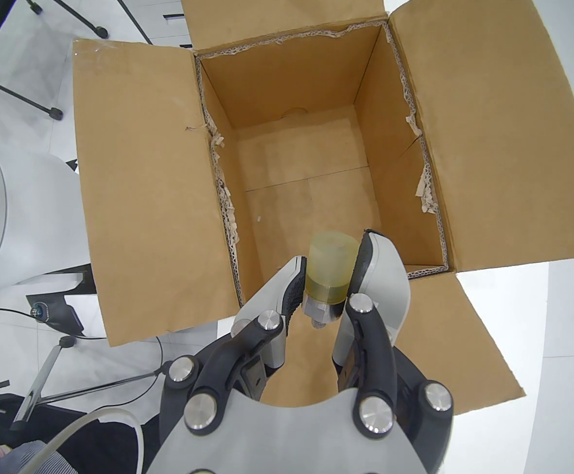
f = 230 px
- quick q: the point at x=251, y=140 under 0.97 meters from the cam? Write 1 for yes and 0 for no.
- 1
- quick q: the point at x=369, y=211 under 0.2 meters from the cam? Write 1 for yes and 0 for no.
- 0
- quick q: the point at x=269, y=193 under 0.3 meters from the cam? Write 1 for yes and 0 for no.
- 0
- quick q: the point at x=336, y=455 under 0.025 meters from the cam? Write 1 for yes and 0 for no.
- 0
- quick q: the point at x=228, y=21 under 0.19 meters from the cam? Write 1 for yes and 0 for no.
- 0
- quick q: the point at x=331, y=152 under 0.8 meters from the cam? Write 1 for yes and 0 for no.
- 1
